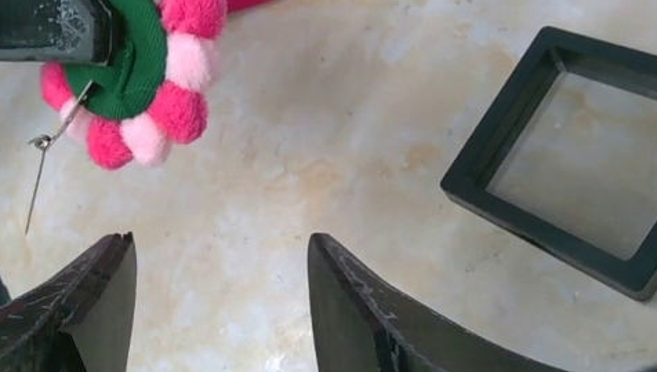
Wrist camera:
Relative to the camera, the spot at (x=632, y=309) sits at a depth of 202 mm.
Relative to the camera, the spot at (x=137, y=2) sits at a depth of 142 mm.
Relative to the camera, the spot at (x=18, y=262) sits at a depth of 368 mm.
